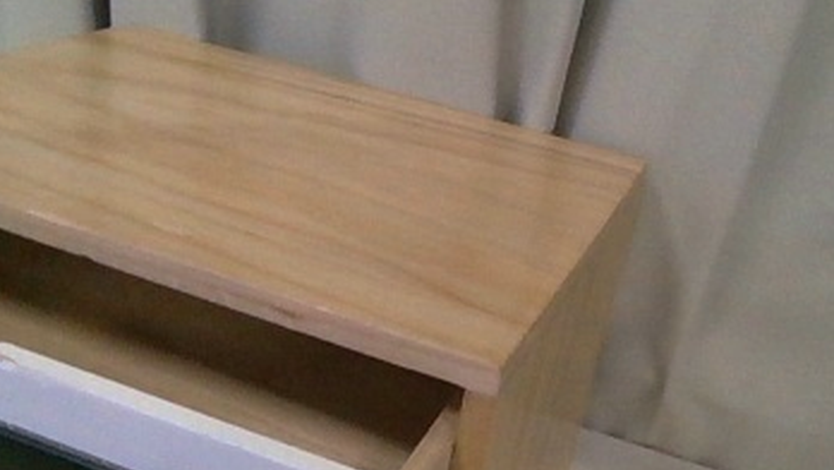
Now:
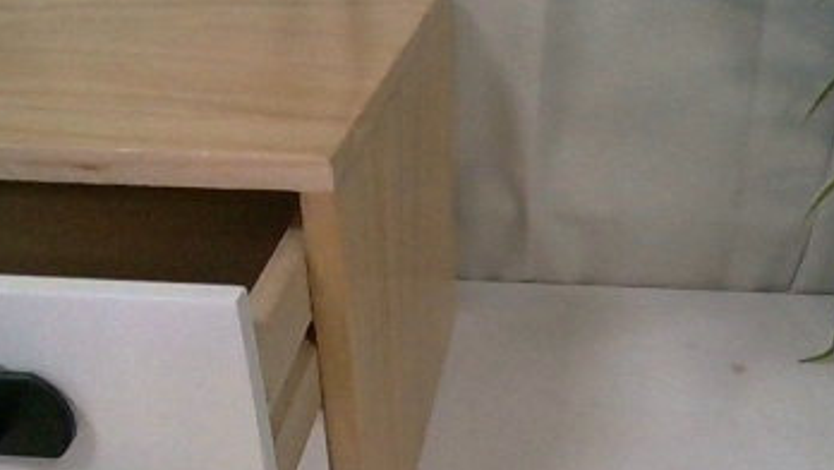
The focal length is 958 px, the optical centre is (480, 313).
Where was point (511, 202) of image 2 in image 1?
[652, 372]
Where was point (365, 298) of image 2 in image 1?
out of view
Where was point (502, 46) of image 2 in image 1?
[681, 232]
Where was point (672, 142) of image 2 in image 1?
[824, 360]
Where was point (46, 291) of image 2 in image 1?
[227, 440]
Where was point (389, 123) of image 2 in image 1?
[559, 315]
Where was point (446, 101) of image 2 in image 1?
[616, 272]
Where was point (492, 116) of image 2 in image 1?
[655, 291]
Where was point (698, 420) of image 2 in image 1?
out of view
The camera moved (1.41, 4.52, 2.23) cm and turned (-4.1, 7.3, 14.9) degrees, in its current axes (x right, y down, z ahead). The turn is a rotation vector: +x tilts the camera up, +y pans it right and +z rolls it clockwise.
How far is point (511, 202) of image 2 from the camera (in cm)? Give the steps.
In image 1: (652, 372)
Lens distortion: small
Corrected for the turn = (652, 372) rotated by (4.1, -7.3, -14.9) degrees = (530, 274)
Parallax in y = 274 − 202 = 72 px
Pixels from centre = 274 − 313 = -39 px
Depth = (focal length × move down − pixels from centre × move ahead) ÷ parallax = (958 × 4.52 − (-39) × 2.23) ÷ 72 = (4330.16 − (-86.97)) ÷ 72 = 4417.13 ÷ 72 = 61.3 cm
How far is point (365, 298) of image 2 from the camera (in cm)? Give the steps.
In image 1: out of view, so can't triangulate
Depth by eye ≈ 34.1 cm
